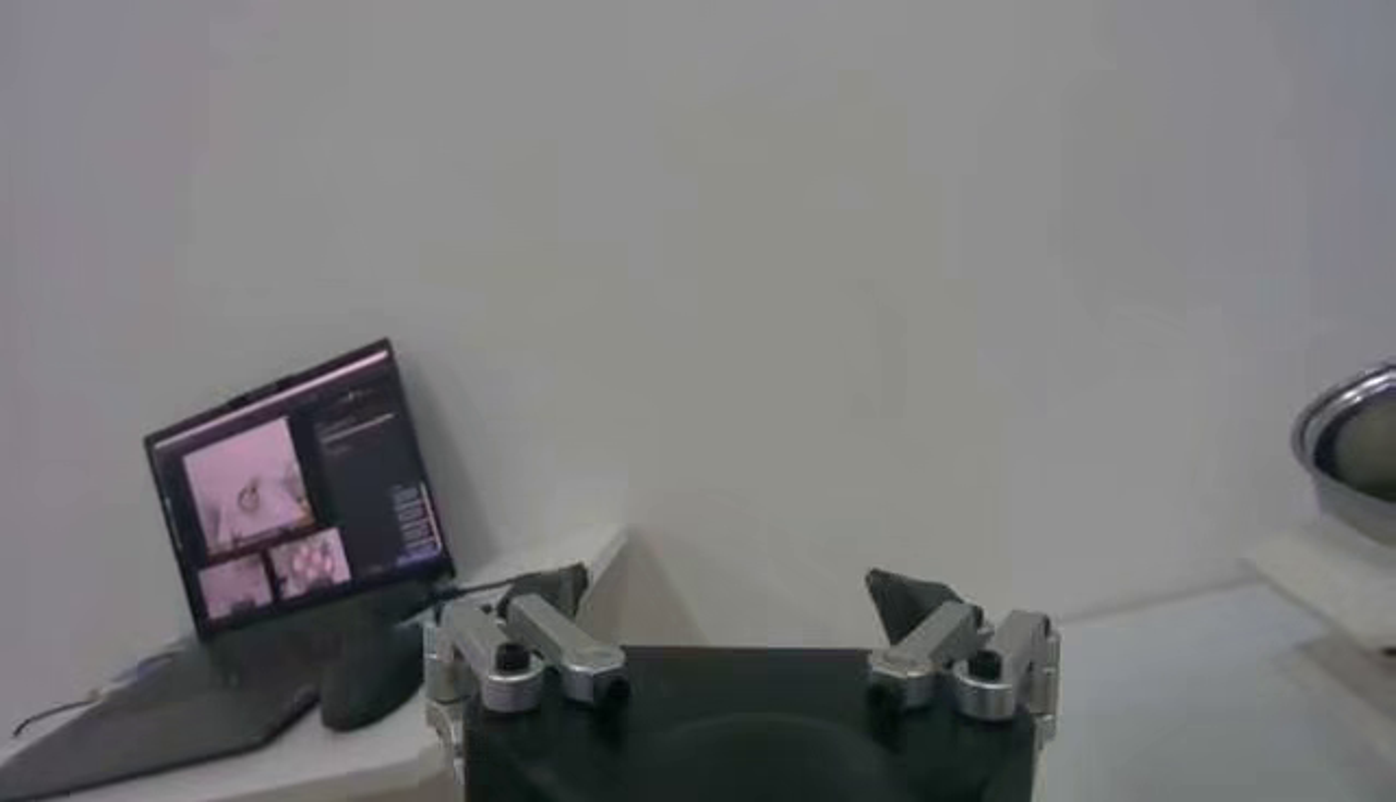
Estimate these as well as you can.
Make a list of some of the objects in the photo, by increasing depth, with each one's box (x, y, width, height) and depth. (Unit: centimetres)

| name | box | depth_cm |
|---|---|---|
| silver metal bowl | [1291, 362, 105, 183] | 39.0 |
| black computer mouse | [321, 621, 102, 111] | 48.3 |
| black laptop | [0, 340, 452, 462] | 77.7 |

